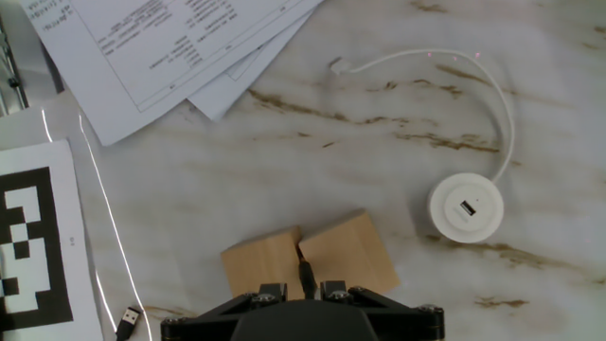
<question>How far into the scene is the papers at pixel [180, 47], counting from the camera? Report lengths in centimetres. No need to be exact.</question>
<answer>40 cm</answer>
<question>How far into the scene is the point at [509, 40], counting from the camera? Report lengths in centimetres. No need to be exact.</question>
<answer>38 cm</answer>
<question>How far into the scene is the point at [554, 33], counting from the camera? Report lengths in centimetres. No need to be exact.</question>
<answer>37 cm</answer>
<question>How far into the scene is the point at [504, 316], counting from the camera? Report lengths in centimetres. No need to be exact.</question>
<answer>38 cm</answer>
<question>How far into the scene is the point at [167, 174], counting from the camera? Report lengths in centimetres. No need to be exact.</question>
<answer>40 cm</answer>
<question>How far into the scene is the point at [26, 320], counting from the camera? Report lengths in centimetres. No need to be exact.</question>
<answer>41 cm</answer>
